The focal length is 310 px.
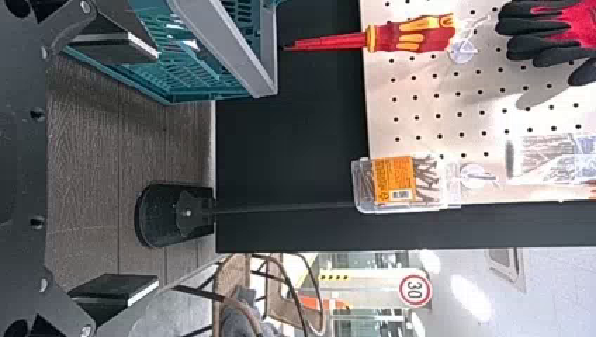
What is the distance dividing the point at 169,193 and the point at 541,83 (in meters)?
0.52

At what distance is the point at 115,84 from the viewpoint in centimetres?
32.0

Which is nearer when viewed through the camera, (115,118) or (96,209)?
(96,209)

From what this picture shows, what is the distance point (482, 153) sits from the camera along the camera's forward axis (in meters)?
0.42

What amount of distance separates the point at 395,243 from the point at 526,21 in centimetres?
33.6

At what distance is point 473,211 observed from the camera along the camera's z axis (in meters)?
0.46

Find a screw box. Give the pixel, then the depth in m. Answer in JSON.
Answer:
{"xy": [401, 183], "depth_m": 0.337}

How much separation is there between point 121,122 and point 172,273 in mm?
206

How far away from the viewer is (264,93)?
370mm

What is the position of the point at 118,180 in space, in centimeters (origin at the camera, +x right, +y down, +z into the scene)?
(-19.3, 1.4, 31.8)

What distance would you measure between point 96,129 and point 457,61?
45.4 centimetres

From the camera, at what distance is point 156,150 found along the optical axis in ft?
1.26

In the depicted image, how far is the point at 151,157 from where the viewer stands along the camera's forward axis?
0.37m

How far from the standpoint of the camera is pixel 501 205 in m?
0.45

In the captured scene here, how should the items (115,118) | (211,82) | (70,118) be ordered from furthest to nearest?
1. (211,82)
2. (115,118)
3. (70,118)

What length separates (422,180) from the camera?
0.33m

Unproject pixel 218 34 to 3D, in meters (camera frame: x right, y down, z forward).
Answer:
(-0.066, -0.105, 0.239)

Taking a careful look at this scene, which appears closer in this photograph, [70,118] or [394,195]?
[70,118]
